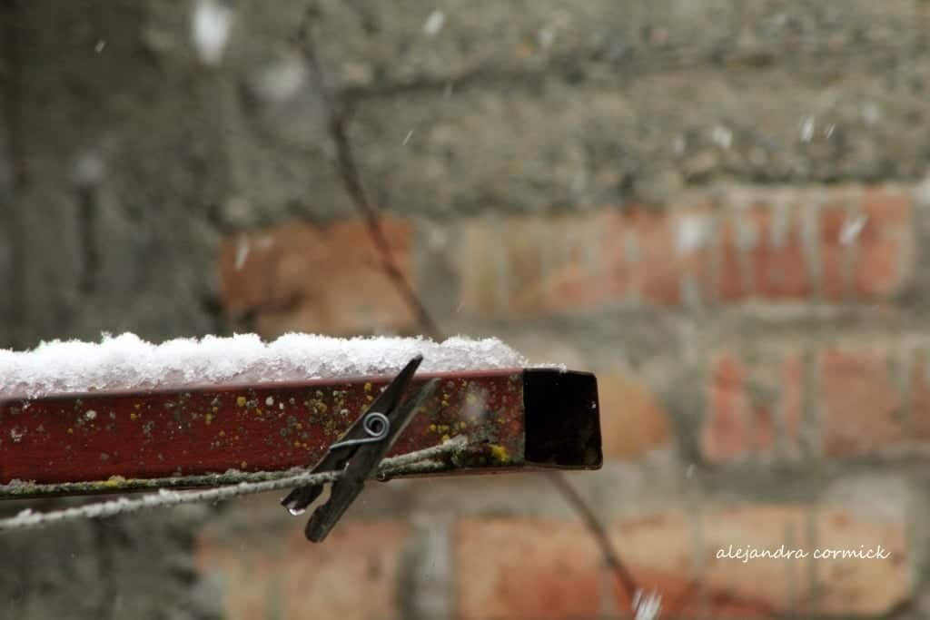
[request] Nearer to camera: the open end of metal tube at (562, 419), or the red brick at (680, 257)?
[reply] the open end of metal tube
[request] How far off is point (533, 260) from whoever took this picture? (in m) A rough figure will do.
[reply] Around 0.88 meters.
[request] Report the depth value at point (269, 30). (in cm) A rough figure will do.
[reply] The depth is 91 centimeters.
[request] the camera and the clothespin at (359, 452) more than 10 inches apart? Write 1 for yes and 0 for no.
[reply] 1
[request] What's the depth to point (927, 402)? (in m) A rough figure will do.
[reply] Maybe 0.86 meters.
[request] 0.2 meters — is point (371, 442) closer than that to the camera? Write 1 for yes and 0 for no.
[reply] 0
